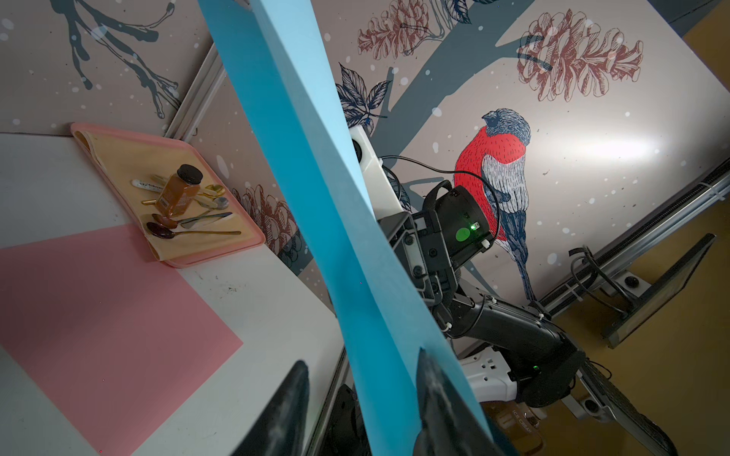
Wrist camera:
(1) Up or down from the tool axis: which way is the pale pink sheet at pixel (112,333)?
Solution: down
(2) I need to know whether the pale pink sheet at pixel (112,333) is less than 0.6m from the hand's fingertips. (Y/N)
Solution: Y
